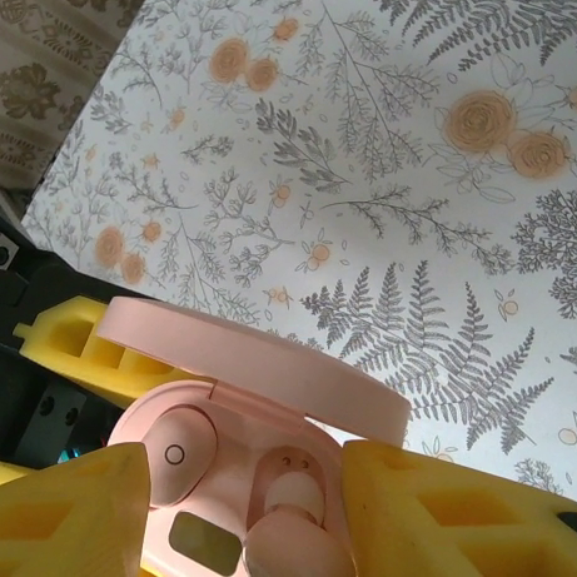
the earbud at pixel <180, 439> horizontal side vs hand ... left
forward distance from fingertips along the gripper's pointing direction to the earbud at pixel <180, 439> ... 0.6 cm
